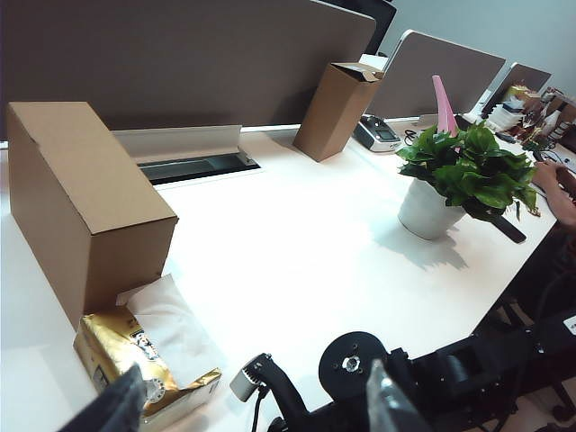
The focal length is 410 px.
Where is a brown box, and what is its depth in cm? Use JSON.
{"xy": [86, 208], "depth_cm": 40.1}
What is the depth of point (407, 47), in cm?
136.2
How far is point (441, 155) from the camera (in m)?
0.920
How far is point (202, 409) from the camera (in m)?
0.475
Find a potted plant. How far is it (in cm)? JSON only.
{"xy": [454, 180], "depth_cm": 86.8}
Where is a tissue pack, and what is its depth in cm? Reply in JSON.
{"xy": [144, 355], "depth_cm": 42.5}
